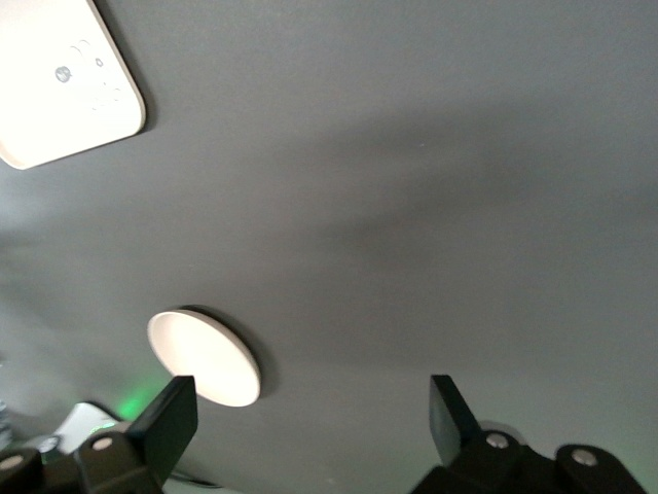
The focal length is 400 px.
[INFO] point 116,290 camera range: 0.645m
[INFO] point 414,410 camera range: 0.514m
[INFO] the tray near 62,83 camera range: 0.443m
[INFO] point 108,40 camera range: 0.380m
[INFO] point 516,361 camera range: 0.408m
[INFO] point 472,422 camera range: 0.116m
